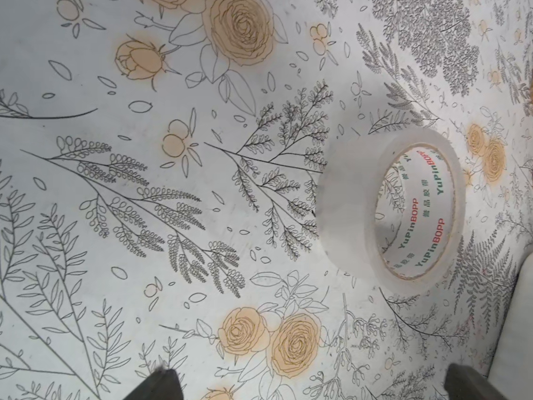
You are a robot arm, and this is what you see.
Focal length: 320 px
Which one are the fingertips closer to: the white storage box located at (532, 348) or the tape roll?
tape roll
